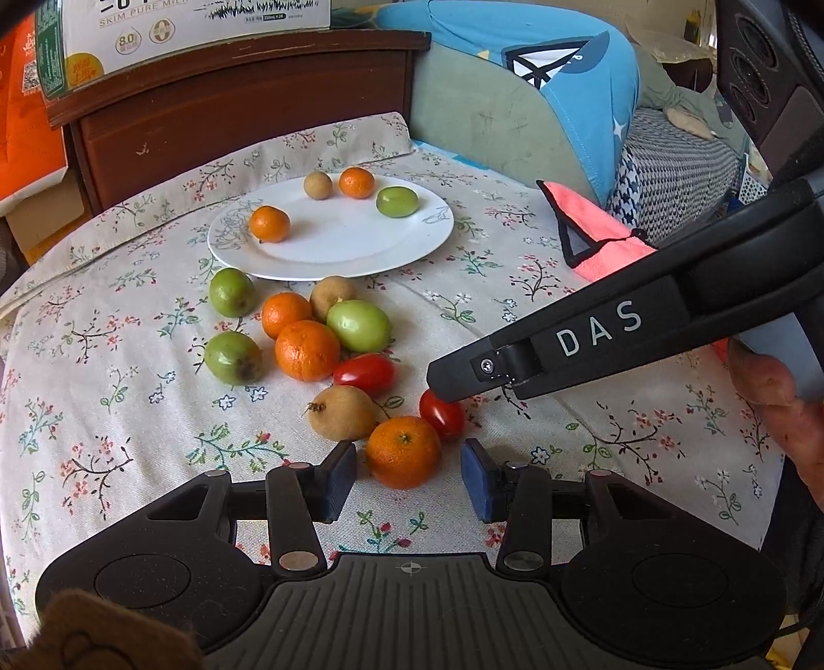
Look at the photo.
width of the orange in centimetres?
3.1

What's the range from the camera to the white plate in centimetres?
26.5

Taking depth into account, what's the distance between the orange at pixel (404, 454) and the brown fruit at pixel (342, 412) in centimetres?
3.3

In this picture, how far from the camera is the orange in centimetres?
14.6

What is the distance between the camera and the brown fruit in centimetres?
15.9

